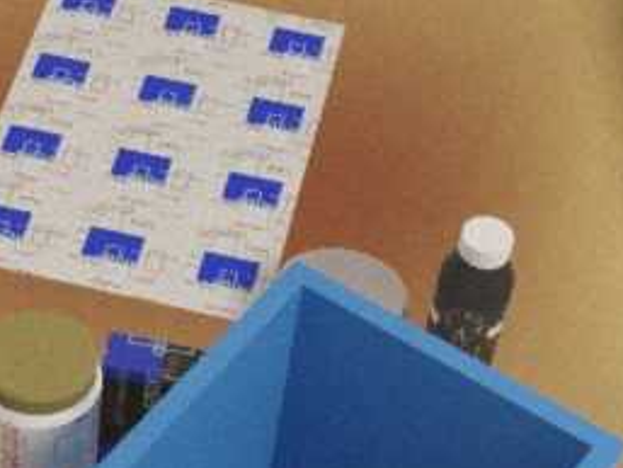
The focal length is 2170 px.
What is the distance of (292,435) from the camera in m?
1.247

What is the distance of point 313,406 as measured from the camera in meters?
1.220

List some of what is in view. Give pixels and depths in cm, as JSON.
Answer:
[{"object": "bottle", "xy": [473, 289], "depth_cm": 129.6}]

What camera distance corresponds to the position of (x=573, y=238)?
145.2cm

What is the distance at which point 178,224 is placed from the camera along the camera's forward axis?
141.8 centimetres

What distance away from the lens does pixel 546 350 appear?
1381mm

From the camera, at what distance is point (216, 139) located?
58.14 inches
